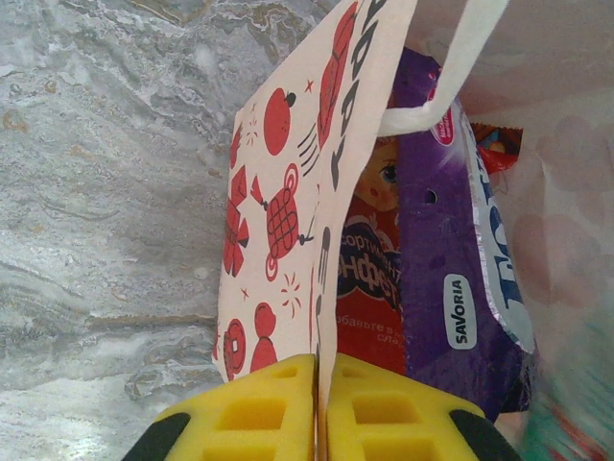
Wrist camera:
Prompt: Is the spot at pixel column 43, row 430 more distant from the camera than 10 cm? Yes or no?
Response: yes

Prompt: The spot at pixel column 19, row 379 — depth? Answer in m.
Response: 0.269 m

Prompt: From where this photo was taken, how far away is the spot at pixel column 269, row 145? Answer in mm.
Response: 199 mm

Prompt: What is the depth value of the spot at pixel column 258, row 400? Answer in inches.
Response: 2.8 in

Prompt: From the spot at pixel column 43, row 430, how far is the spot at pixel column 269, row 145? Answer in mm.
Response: 273 mm

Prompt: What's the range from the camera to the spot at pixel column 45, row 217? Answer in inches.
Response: 10.5 in

